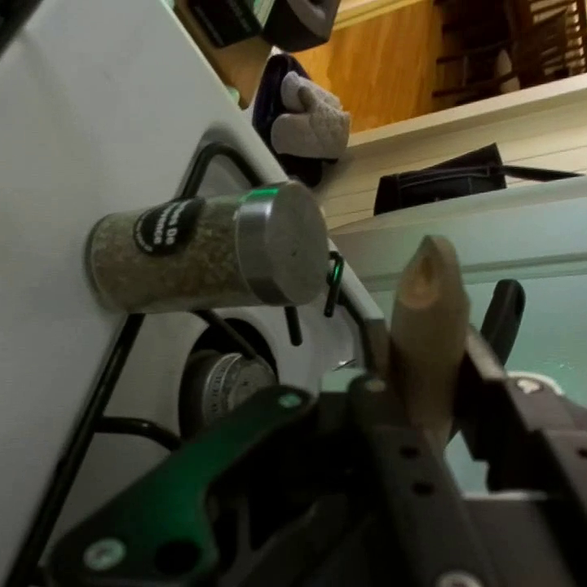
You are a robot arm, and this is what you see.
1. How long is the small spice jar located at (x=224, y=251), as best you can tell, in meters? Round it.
Around 0.10 meters.
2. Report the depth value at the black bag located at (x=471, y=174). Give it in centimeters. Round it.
Around 149 centimeters.
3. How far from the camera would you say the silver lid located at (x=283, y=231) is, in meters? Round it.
Around 0.21 meters.
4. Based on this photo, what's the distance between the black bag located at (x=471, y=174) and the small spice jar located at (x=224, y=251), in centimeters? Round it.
Around 139 centimeters.
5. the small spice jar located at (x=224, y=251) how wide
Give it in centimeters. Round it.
Around 4 centimeters.
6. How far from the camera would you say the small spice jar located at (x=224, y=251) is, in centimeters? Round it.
Around 21 centimeters.
